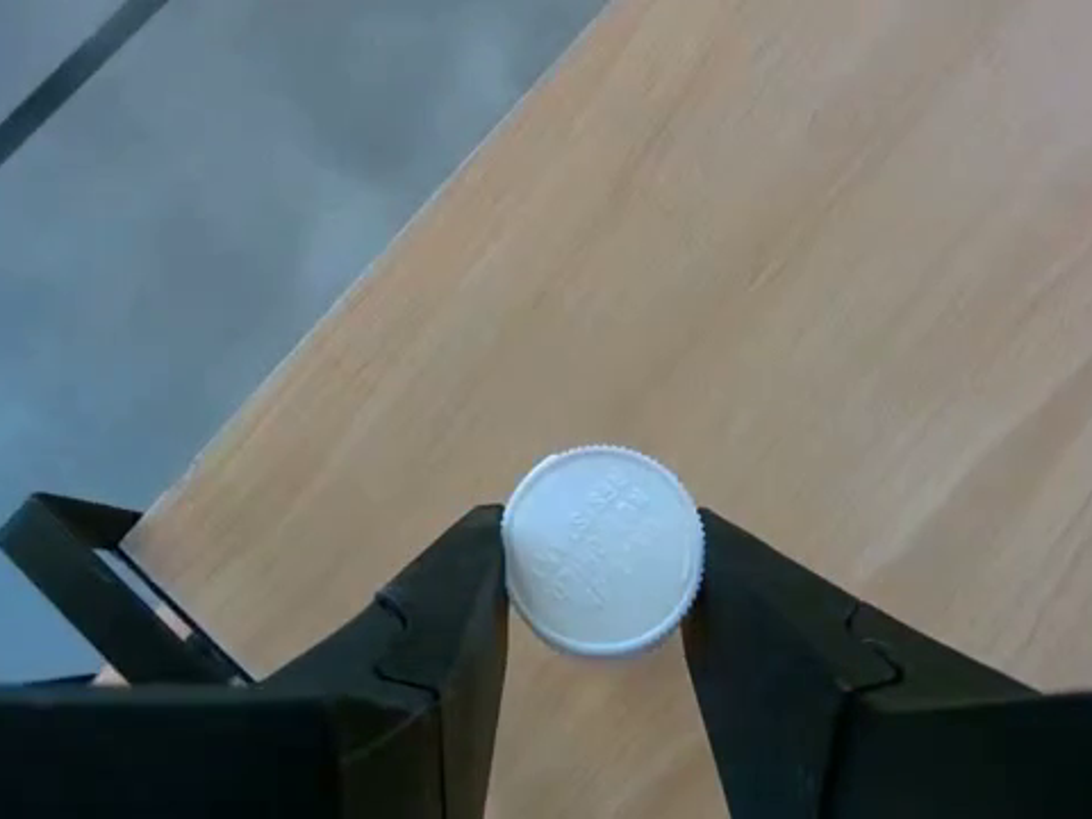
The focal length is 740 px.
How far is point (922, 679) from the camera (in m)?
0.06
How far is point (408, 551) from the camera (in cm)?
15.9
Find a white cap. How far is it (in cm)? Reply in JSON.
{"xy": [601, 519], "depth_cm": 9.4}
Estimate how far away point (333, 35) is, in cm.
124.5
